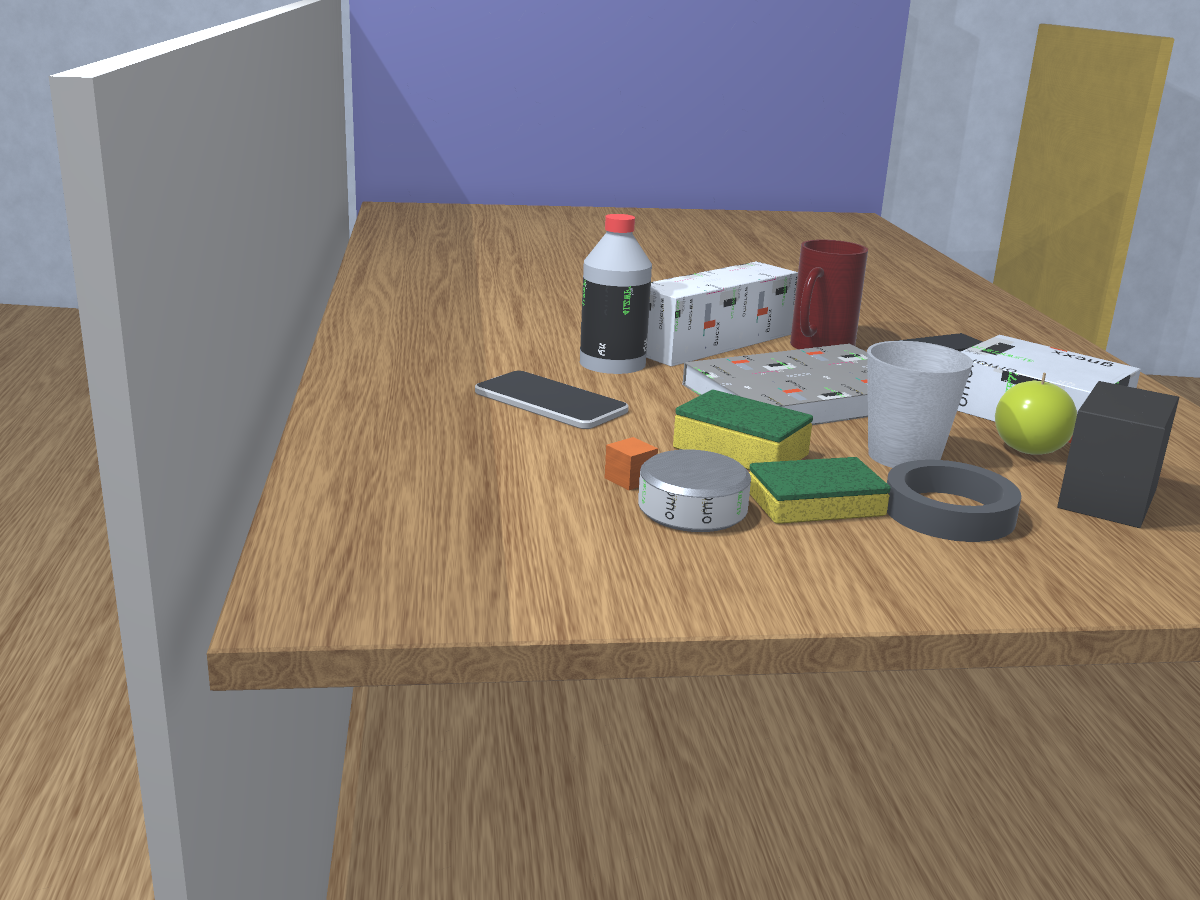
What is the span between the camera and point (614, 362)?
1201mm

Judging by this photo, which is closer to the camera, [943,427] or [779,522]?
[779,522]

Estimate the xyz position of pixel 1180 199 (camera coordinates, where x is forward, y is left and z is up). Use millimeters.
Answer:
(3739, -1857, 801)

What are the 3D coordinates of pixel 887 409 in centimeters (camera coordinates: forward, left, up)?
(98.7, -24.3, 3.4)

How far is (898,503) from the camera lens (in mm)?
903

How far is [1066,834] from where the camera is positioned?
179.0cm

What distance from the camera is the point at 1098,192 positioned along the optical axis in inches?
127.80

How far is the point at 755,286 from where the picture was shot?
1.290m

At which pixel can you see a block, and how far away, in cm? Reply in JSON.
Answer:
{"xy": [627, 461], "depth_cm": 93.2}

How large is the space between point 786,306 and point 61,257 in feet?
11.278

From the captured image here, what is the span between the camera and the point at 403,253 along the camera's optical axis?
5.412 feet

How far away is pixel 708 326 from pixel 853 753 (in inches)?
39.15

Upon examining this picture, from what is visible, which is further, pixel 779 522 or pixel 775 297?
pixel 775 297

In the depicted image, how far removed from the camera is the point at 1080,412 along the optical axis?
0.912 metres

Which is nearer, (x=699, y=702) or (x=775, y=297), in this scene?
(x=775, y=297)

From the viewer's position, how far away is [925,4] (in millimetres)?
3566

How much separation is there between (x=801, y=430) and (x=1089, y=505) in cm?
23.6

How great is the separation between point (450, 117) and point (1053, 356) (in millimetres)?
1153

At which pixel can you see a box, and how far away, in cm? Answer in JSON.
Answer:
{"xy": [1117, 453], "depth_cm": 90.7}
